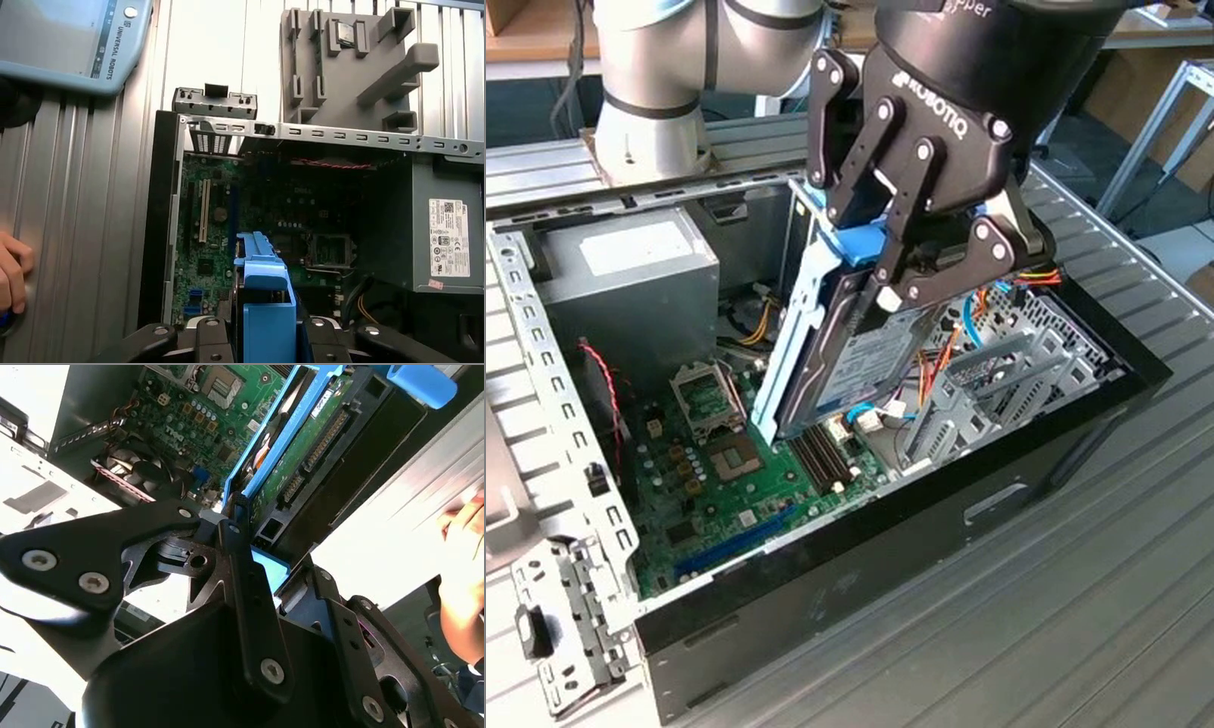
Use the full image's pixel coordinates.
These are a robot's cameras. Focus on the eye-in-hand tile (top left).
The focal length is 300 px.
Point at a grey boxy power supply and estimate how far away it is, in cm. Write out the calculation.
Position in the image: (445, 226)
Edges: (420, 291), (424, 156)
Span in the image = sqrt((424 - 420)^2 + (291 - 156)^2) = 135 px
Physical span: about 13.6 cm
Depth = focal length * physical span / span in the image = 300 * 13.6 / 135 = 30.2 cm
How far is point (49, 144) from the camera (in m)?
0.424
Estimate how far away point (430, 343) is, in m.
0.392
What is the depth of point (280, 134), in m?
0.278
